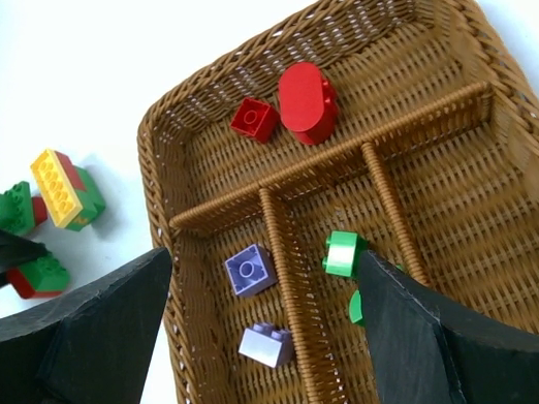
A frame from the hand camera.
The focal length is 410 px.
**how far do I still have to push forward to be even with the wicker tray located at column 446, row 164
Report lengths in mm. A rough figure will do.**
Roughly 144 millimeters.

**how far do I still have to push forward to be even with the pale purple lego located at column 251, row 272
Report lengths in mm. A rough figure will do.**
Roughly 96 millimeters.

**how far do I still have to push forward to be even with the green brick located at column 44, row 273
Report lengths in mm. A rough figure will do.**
Roughly 134 millimeters.

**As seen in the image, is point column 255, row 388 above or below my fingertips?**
Below.

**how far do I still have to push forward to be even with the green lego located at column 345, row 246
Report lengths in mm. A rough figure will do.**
Roughly 85 millimeters.

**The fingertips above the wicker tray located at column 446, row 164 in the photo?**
No.

